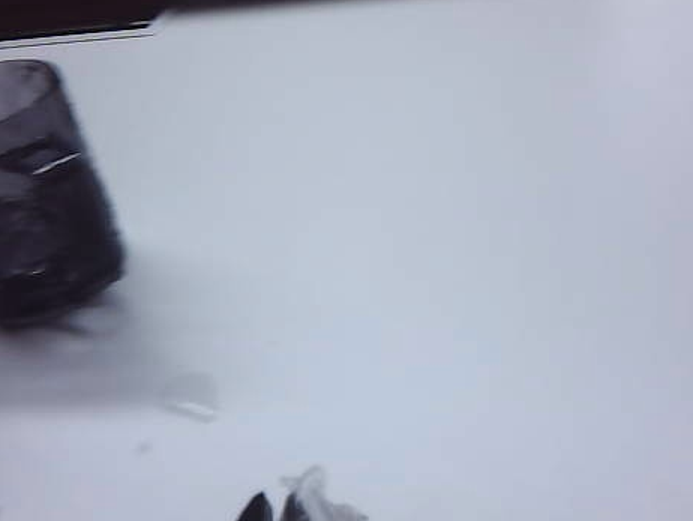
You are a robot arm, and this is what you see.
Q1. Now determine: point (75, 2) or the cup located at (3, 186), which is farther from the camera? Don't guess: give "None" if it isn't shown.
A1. Point (75, 2) lies farther out.

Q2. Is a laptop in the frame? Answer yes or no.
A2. No.

